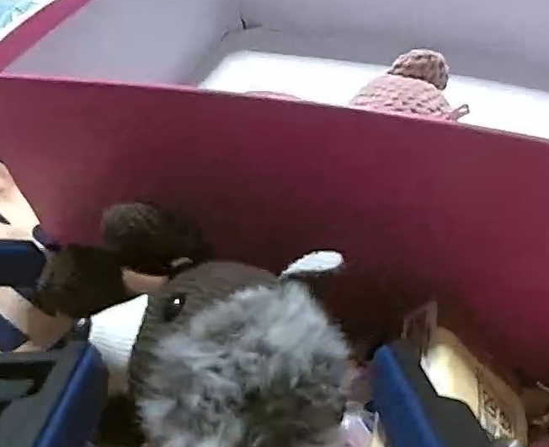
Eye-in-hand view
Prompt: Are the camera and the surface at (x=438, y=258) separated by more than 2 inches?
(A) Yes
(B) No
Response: (A) Yes

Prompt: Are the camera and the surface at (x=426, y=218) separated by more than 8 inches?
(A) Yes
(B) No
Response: (B) No

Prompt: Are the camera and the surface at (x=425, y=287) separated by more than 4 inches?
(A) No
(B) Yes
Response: (B) Yes

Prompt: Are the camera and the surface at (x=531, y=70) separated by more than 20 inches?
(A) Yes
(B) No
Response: (B) No

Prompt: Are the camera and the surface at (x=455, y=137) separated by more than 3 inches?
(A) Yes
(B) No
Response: (A) Yes

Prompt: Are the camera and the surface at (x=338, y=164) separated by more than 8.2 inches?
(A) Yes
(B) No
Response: (B) No

